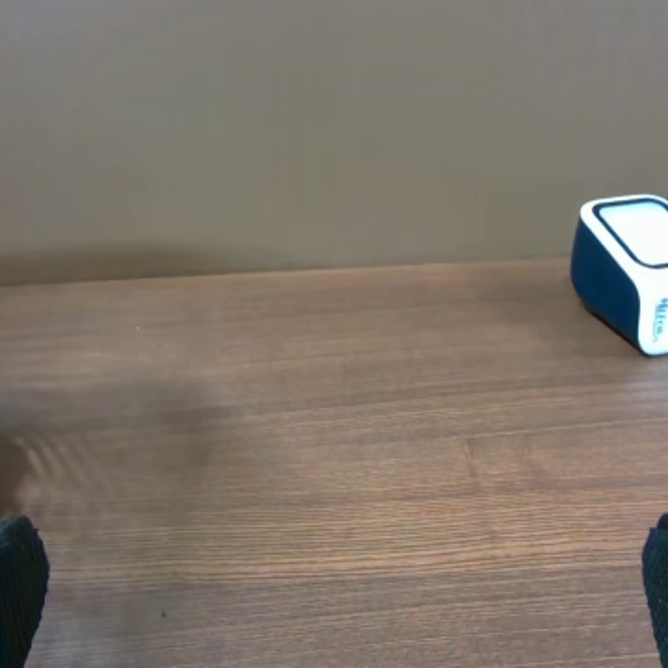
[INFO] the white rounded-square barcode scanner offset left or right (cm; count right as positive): +22.3
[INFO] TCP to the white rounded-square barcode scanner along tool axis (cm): 33.8
